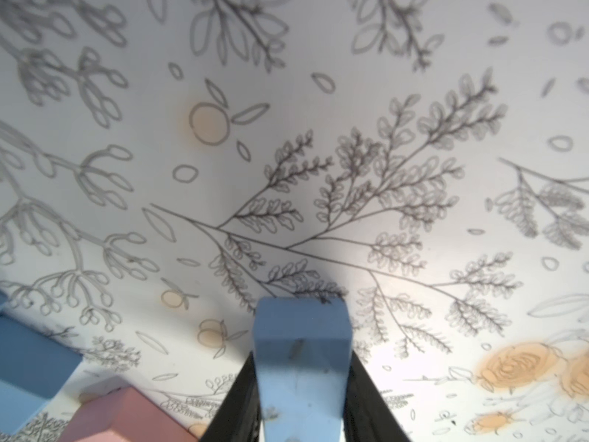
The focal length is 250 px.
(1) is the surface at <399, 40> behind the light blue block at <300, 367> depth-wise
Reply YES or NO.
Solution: NO
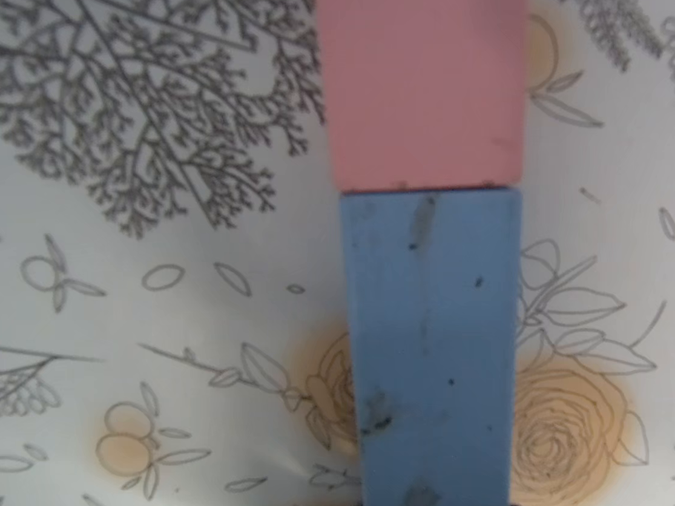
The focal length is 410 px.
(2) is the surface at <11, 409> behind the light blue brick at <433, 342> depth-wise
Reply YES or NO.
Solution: YES
